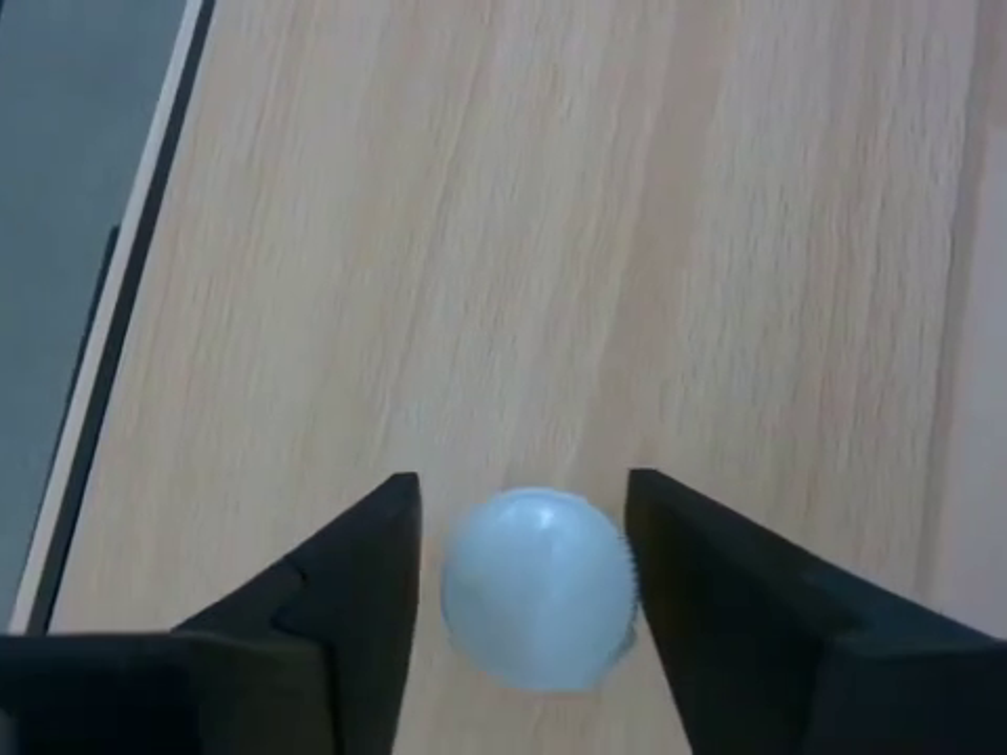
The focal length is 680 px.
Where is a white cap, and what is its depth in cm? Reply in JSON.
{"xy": [540, 592], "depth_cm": 8.9}
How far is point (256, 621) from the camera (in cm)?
6.1
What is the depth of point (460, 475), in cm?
16.0
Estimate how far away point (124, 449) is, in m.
0.183
